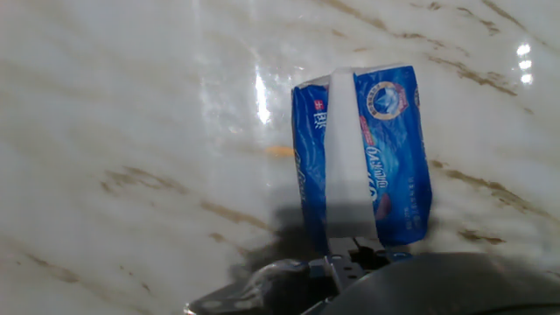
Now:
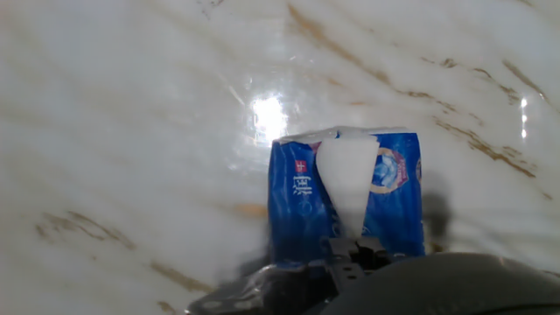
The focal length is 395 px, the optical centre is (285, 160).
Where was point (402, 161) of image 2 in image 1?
[402, 90]
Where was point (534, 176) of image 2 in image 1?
[516, 94]
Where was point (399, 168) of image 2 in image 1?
[400, 96]
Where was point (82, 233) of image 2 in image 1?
[141, 185]
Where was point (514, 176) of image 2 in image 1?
[499, 97]
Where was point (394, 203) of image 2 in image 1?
[398, 126]
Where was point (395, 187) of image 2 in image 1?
[398, 113]
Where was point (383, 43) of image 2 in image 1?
out of view
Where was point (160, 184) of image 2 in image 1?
[200, 137]
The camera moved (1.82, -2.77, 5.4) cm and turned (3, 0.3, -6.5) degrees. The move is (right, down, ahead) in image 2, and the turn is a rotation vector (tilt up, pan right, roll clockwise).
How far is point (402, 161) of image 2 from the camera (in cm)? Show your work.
Match in image 1: (402, 90)
Lens distortion: small
With the camera's turn undone = (402, 90) rotated by (-3, -0.3, 6.5) degrees = (405, 125)
Disparity in y = 125 - 161 = -36 px
Pixels from centre = 125 - 160 = -35 px
Depth = (focal length × move down - pixels from centre × move ahead) / disparity = (395 × (-2.77) - (-35) × 5.4) / (-36) = (-1094.15 - (-189)) / (-36) = -905.15 / (-36) = 25.1 cm
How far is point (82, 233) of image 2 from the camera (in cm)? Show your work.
Match in image 1: (141, 185)
Lens distortion: small
With the camera's turn undone = (141, 185) rotated by (-3, -0.3, 6.5) degrees = (135, 189)
Disparity in x = 135 - 82 = 53 px
Pixels from centre = 135 - 285 = -150 px
Depth = (focal length × move right - pixels from centre × move ahead) / disparity = (395 × 1.82 - (-150) × 5.4) / 53 = (718.9 - (-810)) / 53 = 1528.9 / 53 = 28.8 cm
